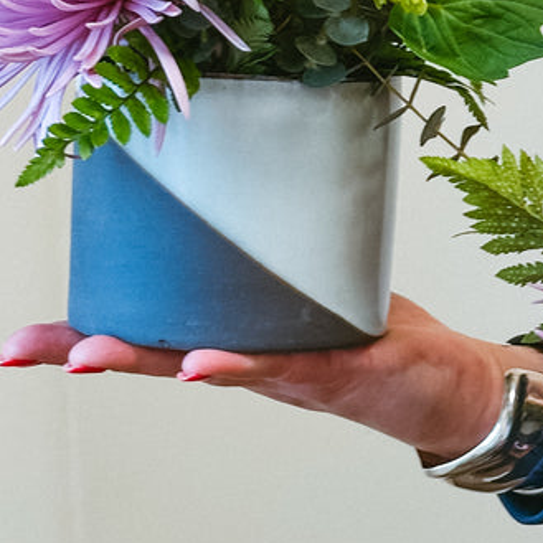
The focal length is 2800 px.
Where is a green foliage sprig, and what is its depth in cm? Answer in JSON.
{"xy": [109, 108], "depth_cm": 93.3}
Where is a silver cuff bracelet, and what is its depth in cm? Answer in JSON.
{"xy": [507, 439], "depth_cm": 118.9}
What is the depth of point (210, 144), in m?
0.992
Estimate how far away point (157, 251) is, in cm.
100.3
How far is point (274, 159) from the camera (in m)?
0.996
